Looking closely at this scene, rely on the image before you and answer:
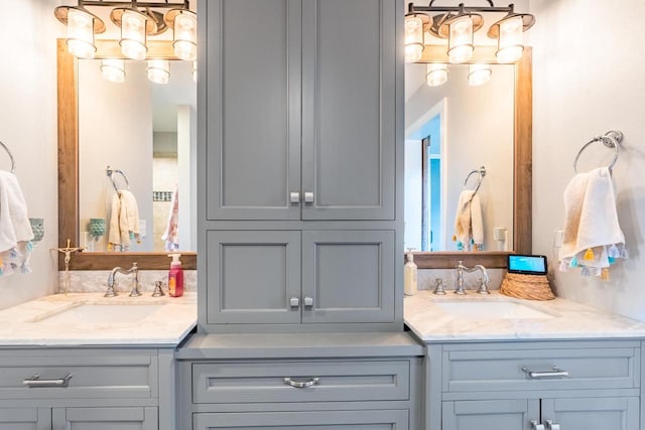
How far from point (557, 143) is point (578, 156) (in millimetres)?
224

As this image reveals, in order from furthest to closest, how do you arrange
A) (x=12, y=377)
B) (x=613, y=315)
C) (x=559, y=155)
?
(x=559, y=155) → (x=613, y=315) → (x=12, y=377)

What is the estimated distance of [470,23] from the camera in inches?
65.2

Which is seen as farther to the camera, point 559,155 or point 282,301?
point 559,155

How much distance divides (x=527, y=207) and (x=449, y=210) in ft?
1.40

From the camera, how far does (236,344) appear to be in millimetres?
1190

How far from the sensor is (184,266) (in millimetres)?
1727

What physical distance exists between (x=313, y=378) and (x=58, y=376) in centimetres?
85

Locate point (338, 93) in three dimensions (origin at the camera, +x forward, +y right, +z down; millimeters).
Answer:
(1298, 61, -478)

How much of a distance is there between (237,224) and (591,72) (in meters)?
1.64

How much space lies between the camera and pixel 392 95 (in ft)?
4.26

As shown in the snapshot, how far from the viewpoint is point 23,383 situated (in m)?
1.09

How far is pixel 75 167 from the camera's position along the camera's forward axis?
1.69 metres

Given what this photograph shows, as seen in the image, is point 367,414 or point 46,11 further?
point 46,11

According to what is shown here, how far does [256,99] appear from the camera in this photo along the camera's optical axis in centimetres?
128

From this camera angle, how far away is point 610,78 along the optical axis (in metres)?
1.35

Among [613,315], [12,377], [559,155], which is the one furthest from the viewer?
[559,155]

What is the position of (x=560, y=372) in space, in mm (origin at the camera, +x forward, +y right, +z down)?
(1161, 836, 551)

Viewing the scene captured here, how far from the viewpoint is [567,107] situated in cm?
156

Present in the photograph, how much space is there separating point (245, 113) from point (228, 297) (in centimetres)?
72

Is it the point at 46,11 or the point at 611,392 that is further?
the point at 46,11

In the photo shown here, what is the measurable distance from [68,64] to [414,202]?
192 centimetres

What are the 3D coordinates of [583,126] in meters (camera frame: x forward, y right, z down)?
(1.48, 1.17, -0.40)
